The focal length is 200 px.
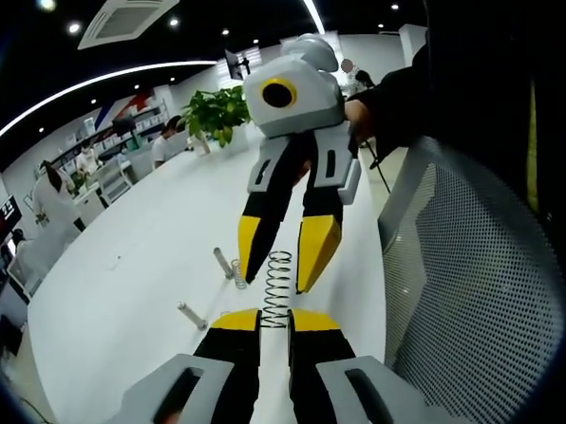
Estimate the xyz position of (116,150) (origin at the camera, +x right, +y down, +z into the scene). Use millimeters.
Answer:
(-4240, -1618, 3644)

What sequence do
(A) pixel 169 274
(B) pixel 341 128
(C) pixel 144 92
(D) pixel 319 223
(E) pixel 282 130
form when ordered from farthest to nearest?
1. (C) pixel 144 92
2. (A) pixel 169 274
3. (E) pixel 282 130
4. (B) pixel 341 128
5. (D) pixel 319 223

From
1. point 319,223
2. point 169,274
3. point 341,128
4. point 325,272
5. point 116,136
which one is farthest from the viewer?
point 116,136

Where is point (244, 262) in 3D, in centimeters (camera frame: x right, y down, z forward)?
(-2.7, 3.6, 13.8)

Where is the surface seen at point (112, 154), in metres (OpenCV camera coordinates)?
(-4.286, -1.504, 3.558)

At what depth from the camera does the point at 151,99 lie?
450.5 centimetres

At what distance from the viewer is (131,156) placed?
1851 millimetres

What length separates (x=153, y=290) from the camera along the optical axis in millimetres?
290

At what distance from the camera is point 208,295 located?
0.271 m

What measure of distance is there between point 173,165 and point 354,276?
3.775ft

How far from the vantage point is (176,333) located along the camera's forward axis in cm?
21.7

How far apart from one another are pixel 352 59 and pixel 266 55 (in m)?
2.271

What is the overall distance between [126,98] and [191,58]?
86.09 inches

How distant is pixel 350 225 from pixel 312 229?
240 millimetres

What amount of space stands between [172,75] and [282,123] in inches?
284.24

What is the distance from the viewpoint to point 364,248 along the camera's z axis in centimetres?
29.0

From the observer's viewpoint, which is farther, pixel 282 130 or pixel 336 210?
pixel 282 130

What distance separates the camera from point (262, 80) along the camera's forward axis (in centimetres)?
12.6

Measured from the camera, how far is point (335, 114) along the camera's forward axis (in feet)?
0.466

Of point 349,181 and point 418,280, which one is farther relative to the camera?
point 418,280

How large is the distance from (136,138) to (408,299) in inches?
185.37

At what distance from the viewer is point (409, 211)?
0.868 feet

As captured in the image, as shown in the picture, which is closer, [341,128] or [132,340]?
[341,128]
